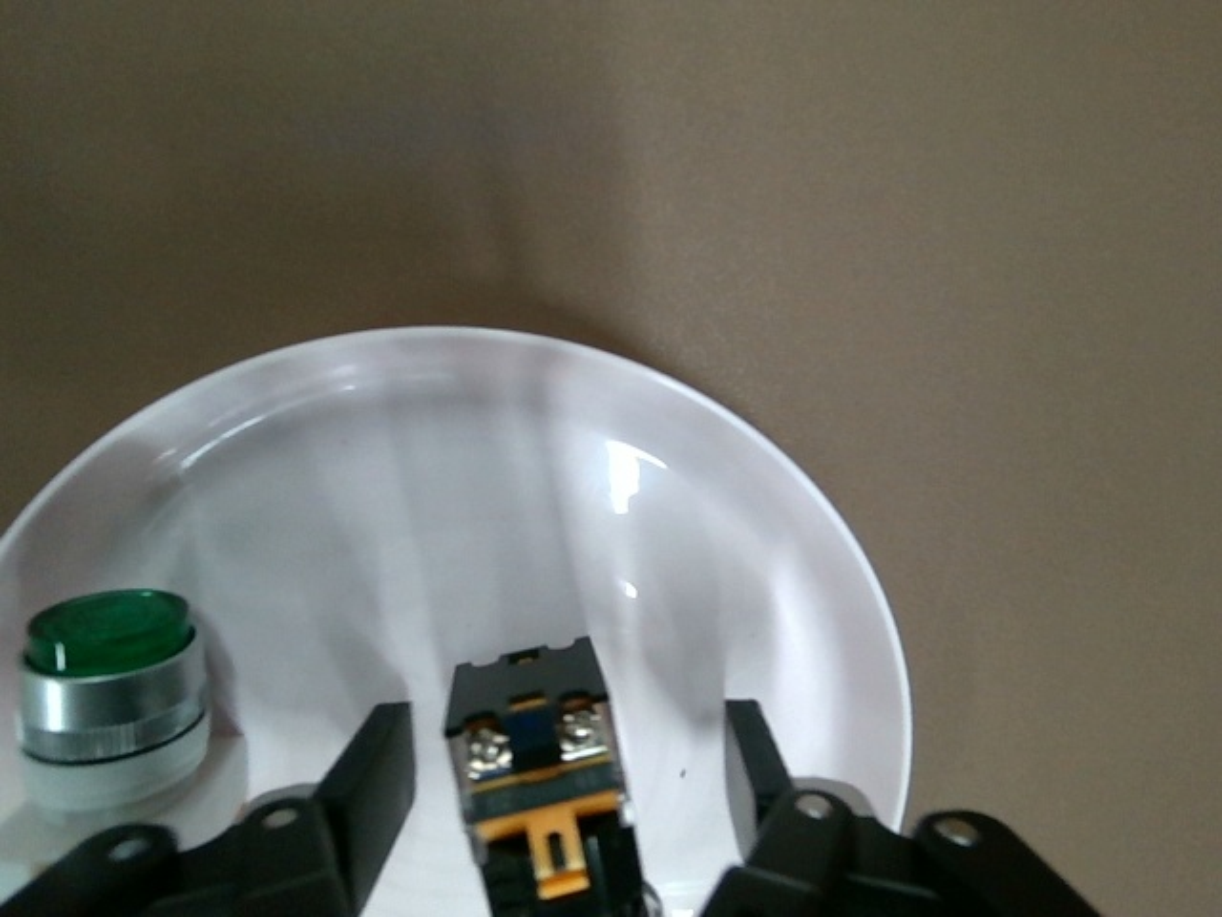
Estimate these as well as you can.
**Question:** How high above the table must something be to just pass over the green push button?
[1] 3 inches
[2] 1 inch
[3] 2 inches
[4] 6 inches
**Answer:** 2

